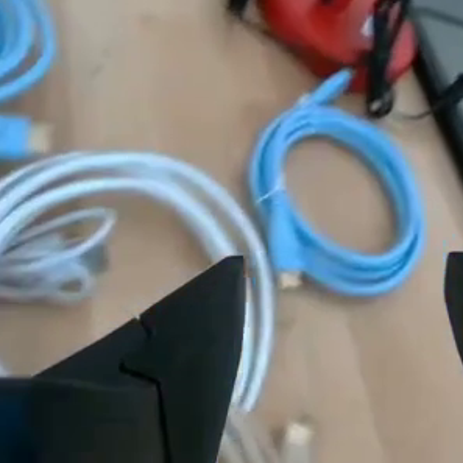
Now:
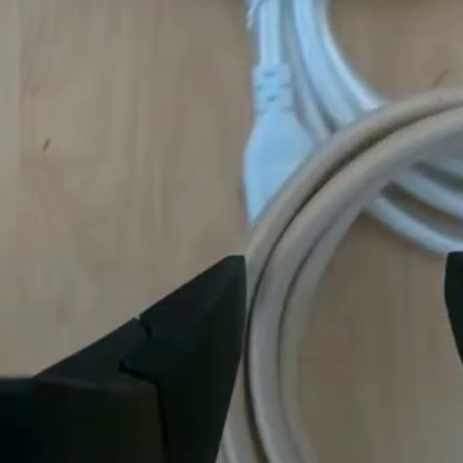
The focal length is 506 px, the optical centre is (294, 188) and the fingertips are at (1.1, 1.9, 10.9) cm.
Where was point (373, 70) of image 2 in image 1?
[17, 364]
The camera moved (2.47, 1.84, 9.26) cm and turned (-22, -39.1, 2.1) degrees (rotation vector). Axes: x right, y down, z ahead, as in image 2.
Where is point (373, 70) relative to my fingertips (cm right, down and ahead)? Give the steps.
In image 1: (17, 364)
Lens distortion: small
Corrected for the turn = (17, 364) rotated by (22, 39.1, -2.1) degrees = (397, 151)
Shift in y = 151 - 70 = 81 px
Pixels from centre = 151 - 188 = -37 px
Depth = (focal length · move down - pixels from centre · move ahead) / shift = (506 · 1.84 - (-37) · 9.26) / 81 = (931.04 - (-342.62)) / 81 = 1273.66 / 81 = 15.7 cm
Right of the camera = (x - centre x) · depth / focal length = (373 - 294) · 15.7 / 506 = 2.5 cm
Down from the camera = (y - centre y) · depth / focal length = (70 - 188) · 15.7 / 506 = -3.7 cm
From the fingertips = (right, down, depth) - fingertips = (2.5, -3.7, 15.7) - (1.1, 1.9, 10.9) = (1.4, -5.6, 4.8) cm
If I closed now, would that point be between the fingertips? no
